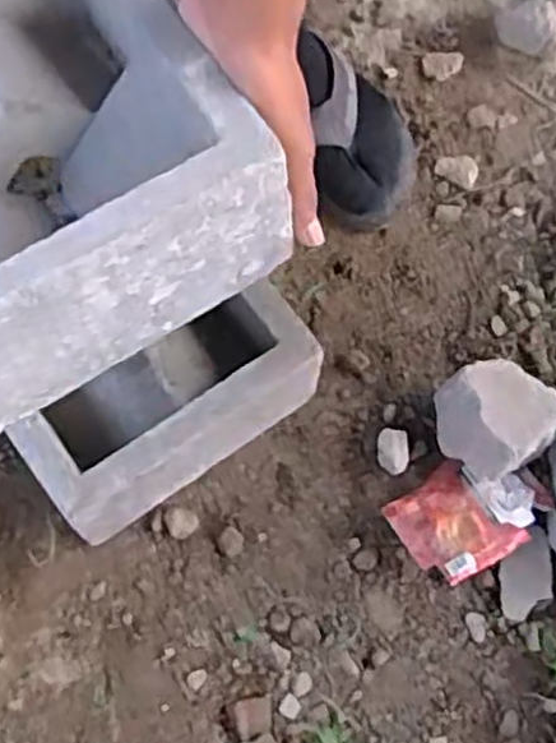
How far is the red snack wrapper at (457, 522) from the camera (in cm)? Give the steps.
Edge pixels: (417, 565), (534, 477)
Actual size ~ 11.1 cm
Size in the image = sqrt((534 - 417)**2 + (565 - 477)**2) = 146 px
Focal length ~ 850 px
Distance = focal length * actual size / size in the image = 850 * 11.1 / 146 = 64.6 cm
